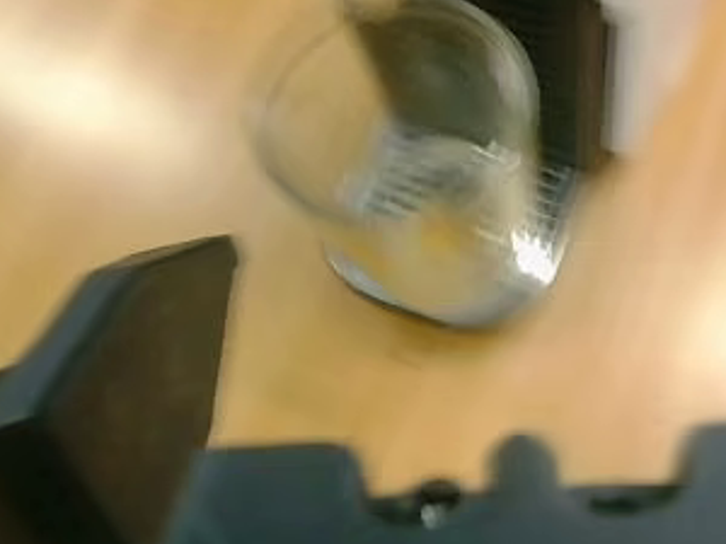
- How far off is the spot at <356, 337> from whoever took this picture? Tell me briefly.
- About 11.3 in from the camera.
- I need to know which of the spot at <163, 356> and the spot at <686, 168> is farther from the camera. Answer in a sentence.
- The spot at <686, 168> is the farther one.
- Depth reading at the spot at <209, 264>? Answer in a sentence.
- It's about 4.6 in away.
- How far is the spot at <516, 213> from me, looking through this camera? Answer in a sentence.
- It's about 8.6 in away.
